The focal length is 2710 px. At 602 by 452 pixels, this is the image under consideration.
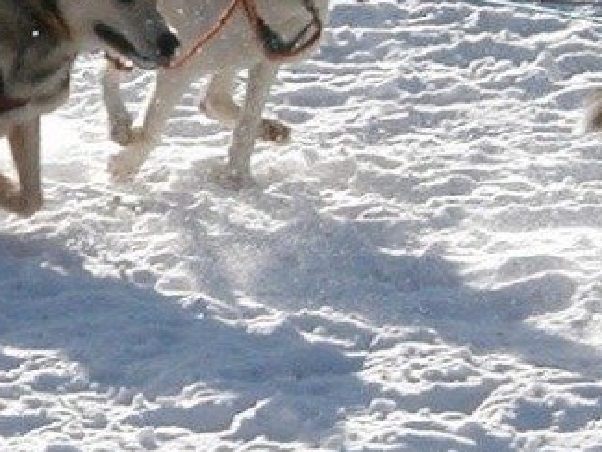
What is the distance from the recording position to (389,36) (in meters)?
9.19

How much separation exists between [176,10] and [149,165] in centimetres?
48

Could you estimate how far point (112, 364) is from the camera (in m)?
5.94

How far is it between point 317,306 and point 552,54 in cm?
248

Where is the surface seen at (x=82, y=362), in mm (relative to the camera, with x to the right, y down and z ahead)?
(-479, 299, 5940)

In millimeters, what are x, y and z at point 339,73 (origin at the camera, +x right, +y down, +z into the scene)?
(123, -493, 8827)

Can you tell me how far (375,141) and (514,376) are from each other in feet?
7.65

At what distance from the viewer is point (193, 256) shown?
22.8ft

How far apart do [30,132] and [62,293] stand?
78cm

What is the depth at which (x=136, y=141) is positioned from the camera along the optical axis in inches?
302

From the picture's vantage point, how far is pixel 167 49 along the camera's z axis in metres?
6.85

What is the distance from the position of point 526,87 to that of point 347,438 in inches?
131

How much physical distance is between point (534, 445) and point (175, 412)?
2.44 ft

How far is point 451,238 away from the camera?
721 centimetres

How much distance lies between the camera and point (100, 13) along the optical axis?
22.6ft

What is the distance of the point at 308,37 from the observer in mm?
7667

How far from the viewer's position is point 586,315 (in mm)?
6500

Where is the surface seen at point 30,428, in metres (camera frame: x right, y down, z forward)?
(-0.55, 0.41, 5.48)
